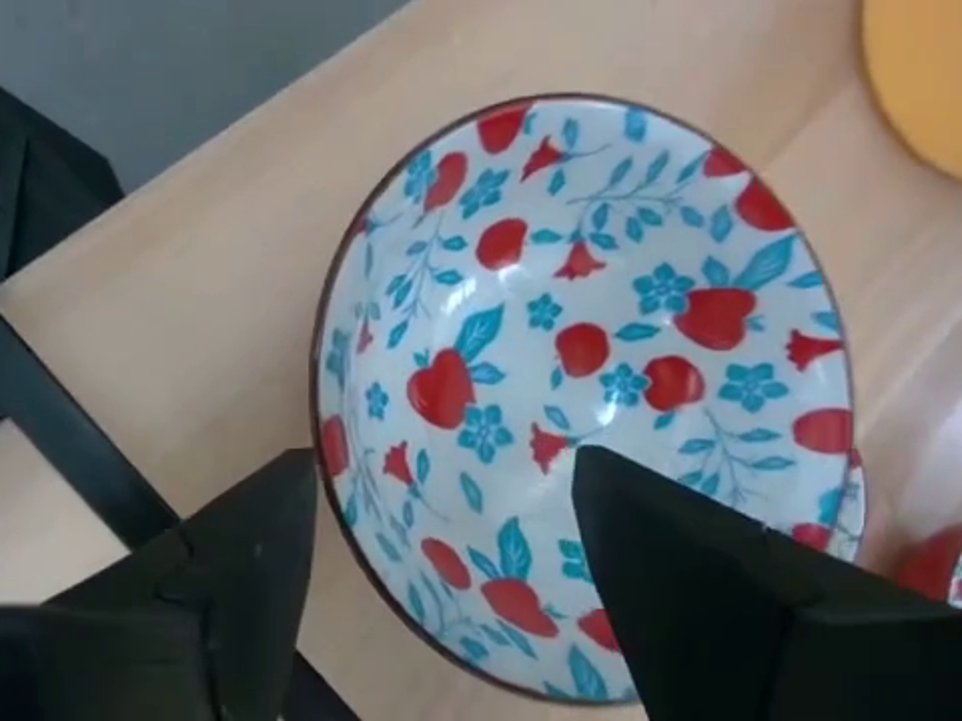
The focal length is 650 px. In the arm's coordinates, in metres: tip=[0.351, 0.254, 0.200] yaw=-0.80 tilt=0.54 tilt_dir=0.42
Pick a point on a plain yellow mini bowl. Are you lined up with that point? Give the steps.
Plain yellow mini bowl: pixel (946, 47)
Where the gripper would land: (386, 477)
Gap right in the picture ≈ 0.171 m
Gap up in the picture ≈ 0.130 m
Picture right, in the arm's axes = (cos(yaw), sin(yaw)) = (cos(-0.80), sin(-0.80)) = (0.697, -0.717)
Picture up, in the arm's axes = (-sin(yaw), cos(yaw)) = (0.717, 0.697)
Move = gap right · picture right + gap up · picture up = 0.171 · (0.697, -0.717) + 0.130 · (0.717, 0.697) = (0.212, -0.032) m
New position = tip + move = (0.351, 0.254) + (0.212, -0.032) = (0.563, 0.222) m
Distance to move = √(0.212² + (-0.032)²) = 0.214 m
Lined up (within 0.02 m)? 0.214 ≥ 0.02, so no
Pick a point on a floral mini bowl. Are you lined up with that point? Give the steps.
Floral mini bowl: pixel (578, 301)
Where the gripper would land: (386, 477)
Gap right in the picture ≈ 0.047 m
Gap up in the picture ≈ 0.044 m
Picture right, in the arm's axes = (cos(yaw), sin(yaw)) = (cos(-0.80), sin(-0.80)) = (0.697, -0.717)
Picture up, in the arm's axes = (-sin(yaw), cos(yaw)) = (0.717, 0.697)
Move = gap right · picture right + gap up · picture up = 0.047 · (0.697, -0.717) + 0.044 · (0.717, 0.697) = (0.064, -0.003) m
New position = tip + move = (0.351, 0.254) + (0.064, -0.003) = (0.415, 0.251) m
Distance to move = √(0.064² + (-0.003)²) = 0.064 m
Lined up (within 0.02 m)? 0.064 ≥ 0.02, so no
